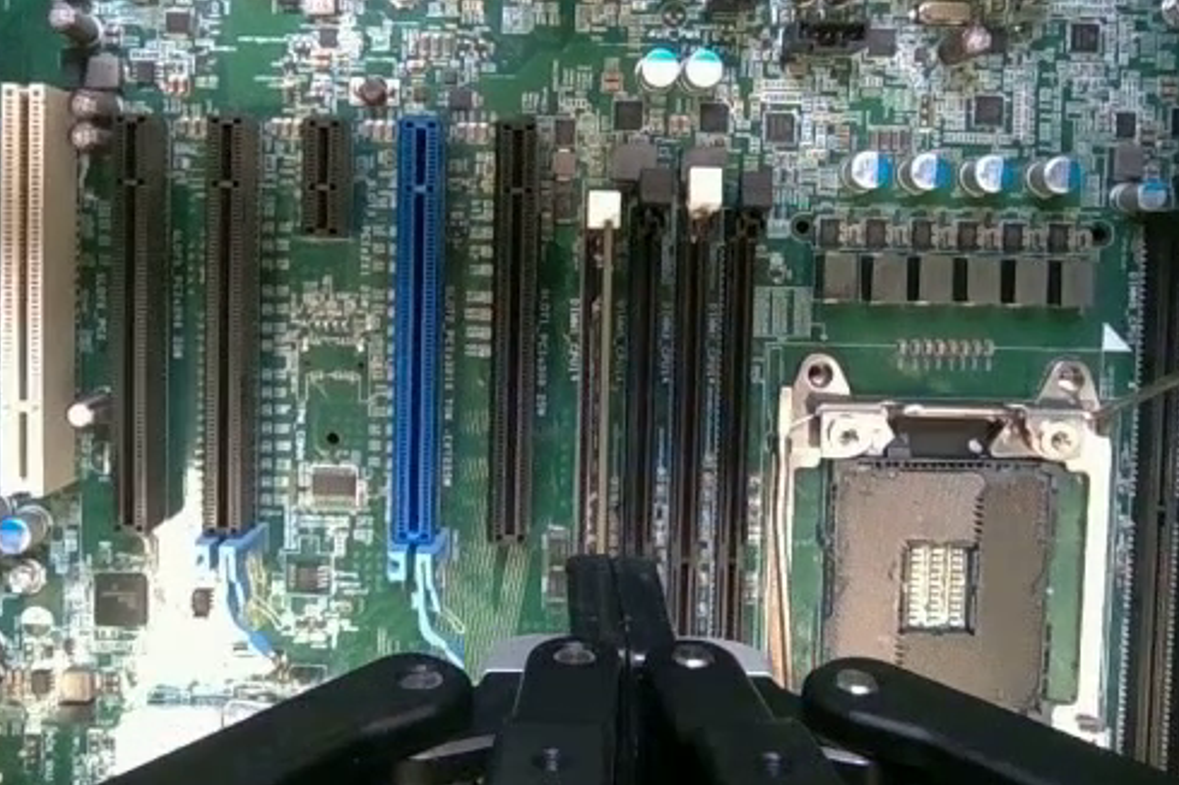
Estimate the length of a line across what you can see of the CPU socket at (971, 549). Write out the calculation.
Actual size ~ 6.6 cm
Opposite edges: (824, 545), (1113, 553)
Size in the image = sqrt((1113 - 824)**2 + (553 - 545)**2) = 289 px
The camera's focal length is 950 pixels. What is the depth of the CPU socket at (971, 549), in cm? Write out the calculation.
Depth = focal length * actual size / size in the image = 950 * 6.6 / 289 = 21.7 cm
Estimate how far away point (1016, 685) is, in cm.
21.1
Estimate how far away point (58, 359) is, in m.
0.202
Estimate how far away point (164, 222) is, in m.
0.209
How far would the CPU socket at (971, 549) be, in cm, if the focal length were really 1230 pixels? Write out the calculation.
Depth = focal length * actual size / size in the image = 1230 * 6.6 / 289 = 28.1 cm
